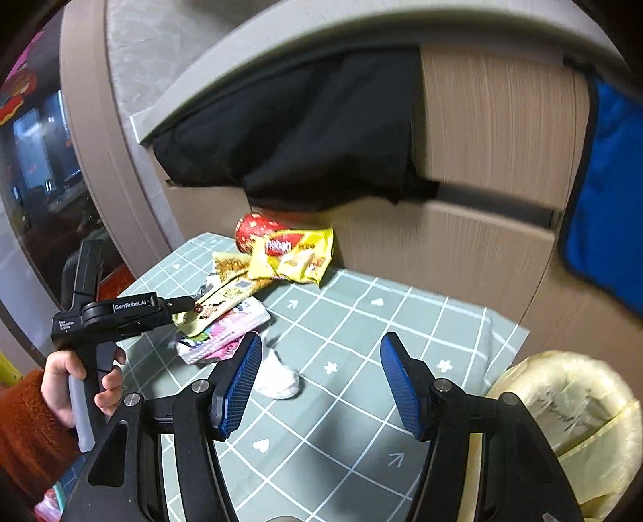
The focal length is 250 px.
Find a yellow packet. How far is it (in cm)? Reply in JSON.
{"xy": [297, 256], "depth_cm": 32.8}
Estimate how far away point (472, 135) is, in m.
0.152
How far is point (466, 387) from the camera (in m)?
0.172
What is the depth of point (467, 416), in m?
0.058
